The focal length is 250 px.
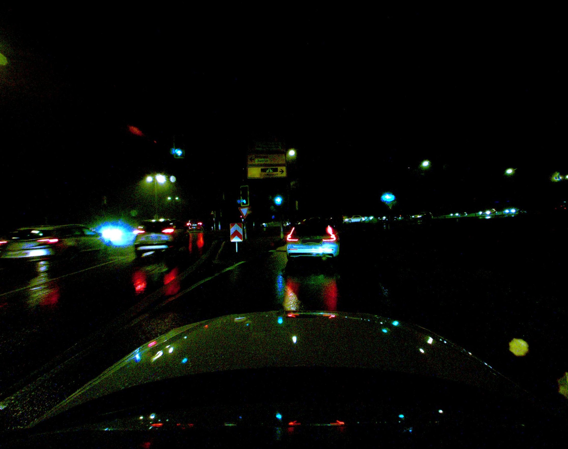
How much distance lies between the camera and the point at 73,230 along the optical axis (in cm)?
978

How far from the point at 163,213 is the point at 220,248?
3352 millimetres

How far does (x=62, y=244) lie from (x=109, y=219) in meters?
2.13

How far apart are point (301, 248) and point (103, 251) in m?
9.47

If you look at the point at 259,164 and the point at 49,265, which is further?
the point at 259,164

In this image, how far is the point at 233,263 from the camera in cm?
839

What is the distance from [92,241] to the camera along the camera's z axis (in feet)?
34.7

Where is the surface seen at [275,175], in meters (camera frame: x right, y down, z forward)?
(-0.50, -3.04, 15.57)

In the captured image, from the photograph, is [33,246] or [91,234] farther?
[91,234]

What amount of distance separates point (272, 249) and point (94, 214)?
24.9ft

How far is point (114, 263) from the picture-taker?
9.16 m

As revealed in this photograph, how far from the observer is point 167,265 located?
997 cm

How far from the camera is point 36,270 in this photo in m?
8.08

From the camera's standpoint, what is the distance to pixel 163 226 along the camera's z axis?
32.9 feet

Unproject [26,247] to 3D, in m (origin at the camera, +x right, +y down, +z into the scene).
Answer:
(-7.93, 0.70, 7.96)

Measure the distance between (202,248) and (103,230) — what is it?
4353mm

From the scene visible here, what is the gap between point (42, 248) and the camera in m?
8.20

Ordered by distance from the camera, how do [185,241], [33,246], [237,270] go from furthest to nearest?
[185,241] > [33,246] > [237,270]

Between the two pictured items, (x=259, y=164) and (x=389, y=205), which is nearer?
(x=259, y=164)

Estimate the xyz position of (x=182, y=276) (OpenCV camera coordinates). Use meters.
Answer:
(-2.74, 1.37, 6.83)

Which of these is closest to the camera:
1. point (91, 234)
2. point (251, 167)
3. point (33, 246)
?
point (33, 246)

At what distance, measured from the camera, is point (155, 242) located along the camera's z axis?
9921 millimetres

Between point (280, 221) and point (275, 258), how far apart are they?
103 ft
